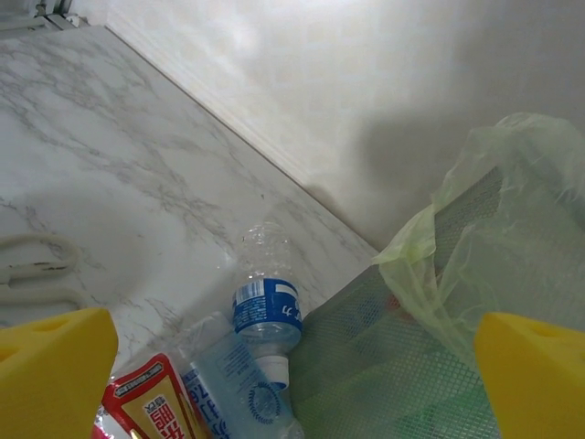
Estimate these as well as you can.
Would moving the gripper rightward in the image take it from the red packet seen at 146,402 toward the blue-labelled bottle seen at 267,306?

Yes.

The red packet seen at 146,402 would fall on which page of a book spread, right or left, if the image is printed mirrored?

Right.

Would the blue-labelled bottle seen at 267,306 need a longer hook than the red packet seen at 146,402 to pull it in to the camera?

Yes.

